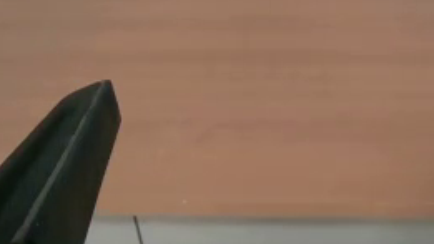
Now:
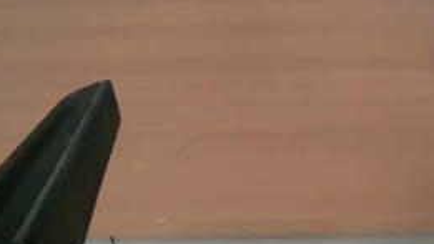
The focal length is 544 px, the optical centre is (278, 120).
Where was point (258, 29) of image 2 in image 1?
[278, 24]
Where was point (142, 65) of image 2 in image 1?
[164, 57]
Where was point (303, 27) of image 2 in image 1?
[322, 23]
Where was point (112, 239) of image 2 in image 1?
[135, 220]
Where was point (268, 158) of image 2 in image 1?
[286, 146]
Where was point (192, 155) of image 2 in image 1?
[212, 142]
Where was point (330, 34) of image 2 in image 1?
[348, 29]
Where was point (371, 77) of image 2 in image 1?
[388, 71]
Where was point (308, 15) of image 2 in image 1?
[327, 12]
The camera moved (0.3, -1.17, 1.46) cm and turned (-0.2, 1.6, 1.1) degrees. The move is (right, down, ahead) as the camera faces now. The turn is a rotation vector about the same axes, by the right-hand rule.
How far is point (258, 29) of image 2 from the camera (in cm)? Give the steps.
Same point in image 1: (278, 24)
Lens distortion: small
Corrected for the turn = (278, 24) rotated by (0.2, -1.6, -1.1) degrees = (261, 22)
Shift in y = 22 - 29 = -7 px, too small to triangulate
Depth by eye ≈ 72.1 cm
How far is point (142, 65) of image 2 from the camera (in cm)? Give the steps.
Same point in image 1: (164, 57)
Lens distortion: small
Corrected for the turn = (164, 57) rotated by (0.2, -1.6, -1.1) degrees = (147, 57)
Shift in y = 57 - 65 = -8 px, too small to triangulate
Depth by eye ≈ 64.4 cm
